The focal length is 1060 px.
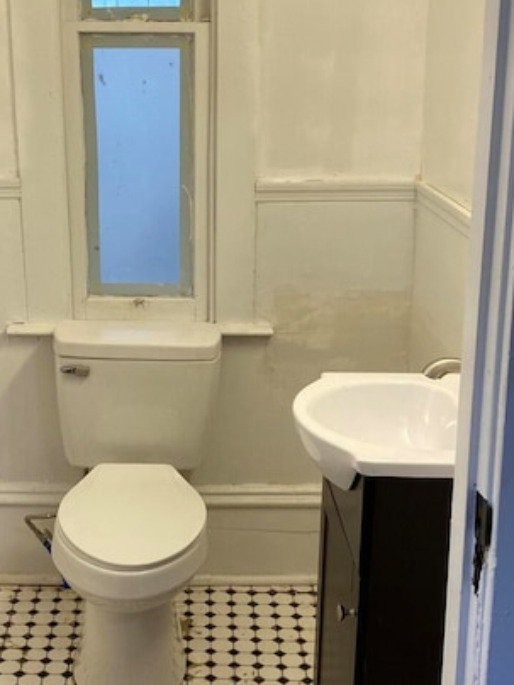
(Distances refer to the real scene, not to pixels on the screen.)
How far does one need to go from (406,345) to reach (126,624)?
40.5 inches

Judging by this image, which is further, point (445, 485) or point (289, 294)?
point (289, 294)

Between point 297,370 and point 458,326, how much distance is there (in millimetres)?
598

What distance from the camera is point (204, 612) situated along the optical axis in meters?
2.81

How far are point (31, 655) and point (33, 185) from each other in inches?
46.1

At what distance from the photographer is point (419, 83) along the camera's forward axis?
2.62 metres

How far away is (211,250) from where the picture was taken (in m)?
2.71

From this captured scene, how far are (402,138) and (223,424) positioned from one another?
87 cm

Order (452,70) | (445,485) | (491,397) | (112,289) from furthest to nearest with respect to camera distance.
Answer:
(112,289), (452,70), (445,485), (491,397)

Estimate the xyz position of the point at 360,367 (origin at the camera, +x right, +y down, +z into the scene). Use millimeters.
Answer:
(268, 65, 2804)

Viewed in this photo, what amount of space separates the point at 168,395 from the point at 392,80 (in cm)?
95

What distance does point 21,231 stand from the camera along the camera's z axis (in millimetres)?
2651

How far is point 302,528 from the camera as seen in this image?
9.60 feet

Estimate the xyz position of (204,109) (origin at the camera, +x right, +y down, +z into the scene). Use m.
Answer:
(-0.13, -0.58, 2.62)

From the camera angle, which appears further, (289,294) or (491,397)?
(289,294)

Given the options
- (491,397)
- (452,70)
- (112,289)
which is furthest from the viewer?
(112,289)

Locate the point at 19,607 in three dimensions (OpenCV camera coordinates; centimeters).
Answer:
(-64, 71, 279)

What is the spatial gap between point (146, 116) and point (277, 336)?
25.9 inches

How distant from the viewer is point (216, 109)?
2.59m

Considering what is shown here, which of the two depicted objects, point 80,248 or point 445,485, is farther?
point 80,248

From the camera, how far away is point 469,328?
1063mm

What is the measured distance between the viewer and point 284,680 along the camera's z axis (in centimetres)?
253

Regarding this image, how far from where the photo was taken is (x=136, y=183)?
2698mm
